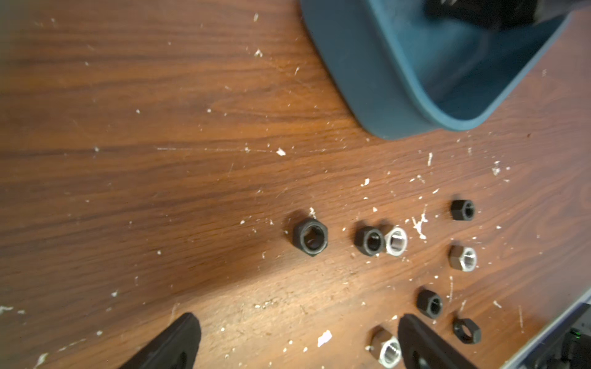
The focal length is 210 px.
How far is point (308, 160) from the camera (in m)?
0.161
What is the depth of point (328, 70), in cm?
16.8
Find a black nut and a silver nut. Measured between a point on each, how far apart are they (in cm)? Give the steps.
Black nut: at (471, 339), depth: about 20.6 cm
Silver nut: at (462, 255), depth: about 21.0 cm
Gap across the image: about 7.7 cm
Depth gap = 21.0 - 20.6 = 0.4 cm
Straight-line distance = sqrt(gap across the image^2 + depth gap^2) = sqrt(7.7^2 + 0.4^2) = 7.7 cm
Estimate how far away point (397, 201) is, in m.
0.195
